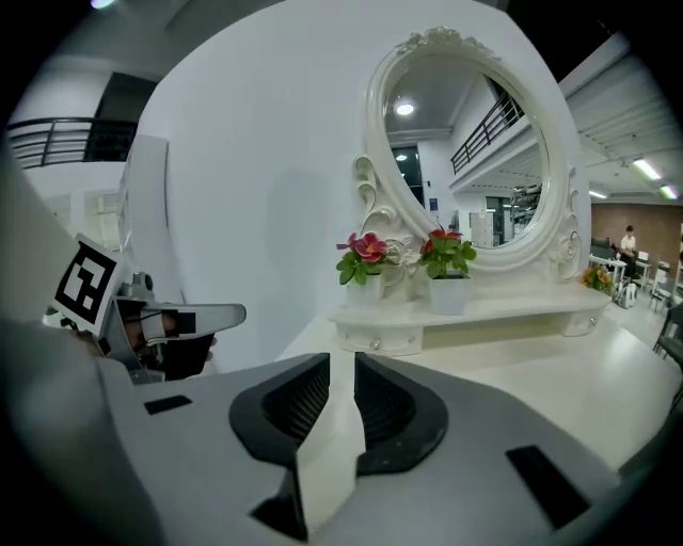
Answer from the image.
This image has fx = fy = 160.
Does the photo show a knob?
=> yes
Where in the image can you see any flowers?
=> (364, 254)
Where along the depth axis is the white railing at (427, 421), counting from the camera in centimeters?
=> not in view
